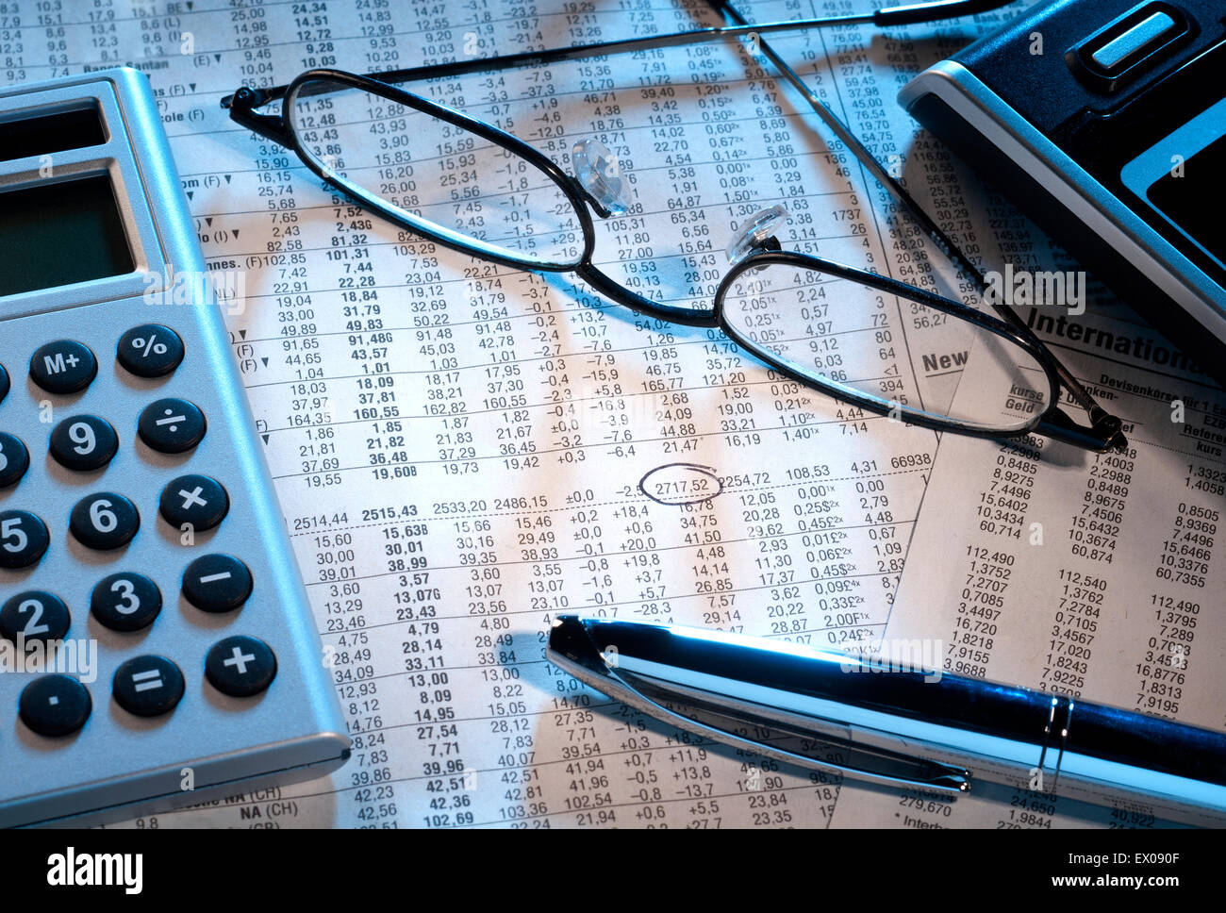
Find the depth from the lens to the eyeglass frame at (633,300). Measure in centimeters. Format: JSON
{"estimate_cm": 20.8}

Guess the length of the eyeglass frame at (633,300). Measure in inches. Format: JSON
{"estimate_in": 5.0}

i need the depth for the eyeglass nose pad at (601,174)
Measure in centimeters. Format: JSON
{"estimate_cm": 20.6}

